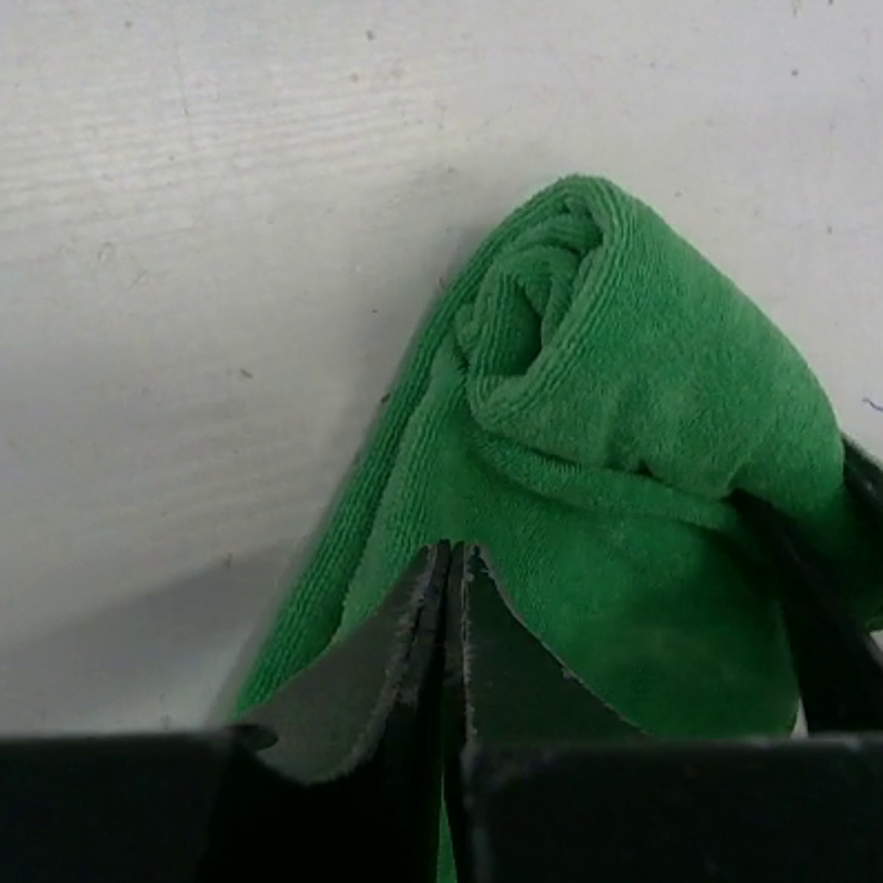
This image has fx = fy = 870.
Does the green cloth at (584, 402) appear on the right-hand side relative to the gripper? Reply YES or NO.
YES.
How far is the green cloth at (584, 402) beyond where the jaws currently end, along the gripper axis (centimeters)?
It's 4.1 centimeters.
